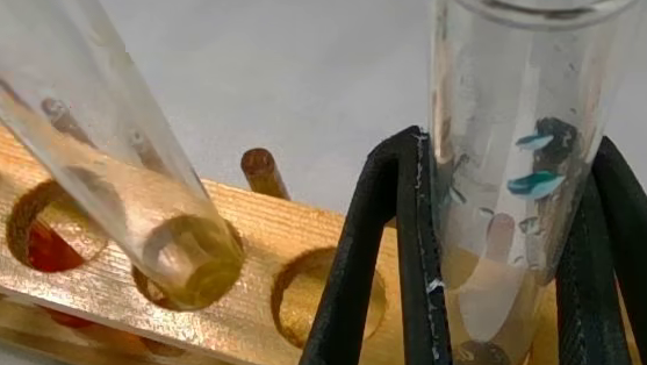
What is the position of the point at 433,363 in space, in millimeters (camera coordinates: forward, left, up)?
(96, -14, -23)

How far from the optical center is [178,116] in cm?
28.8

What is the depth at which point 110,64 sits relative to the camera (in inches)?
3.91

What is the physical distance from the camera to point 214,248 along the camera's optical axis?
0.15m

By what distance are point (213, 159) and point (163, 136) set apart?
157mm

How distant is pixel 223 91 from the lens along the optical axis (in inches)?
11.42

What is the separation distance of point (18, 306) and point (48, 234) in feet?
0.27

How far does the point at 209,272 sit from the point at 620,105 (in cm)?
17.8

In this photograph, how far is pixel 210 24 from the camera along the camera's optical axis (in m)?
0.31

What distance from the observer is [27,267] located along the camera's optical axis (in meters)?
0.16

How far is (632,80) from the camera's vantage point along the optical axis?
27.0 centimetres

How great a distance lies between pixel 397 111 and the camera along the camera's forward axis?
0.28 metres

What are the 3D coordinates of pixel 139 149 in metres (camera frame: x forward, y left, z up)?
(0.112, 0.026, 0.005)

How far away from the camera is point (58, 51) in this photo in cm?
9.0

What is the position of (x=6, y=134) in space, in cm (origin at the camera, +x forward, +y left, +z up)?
(18.0, 7.0, 1.1)
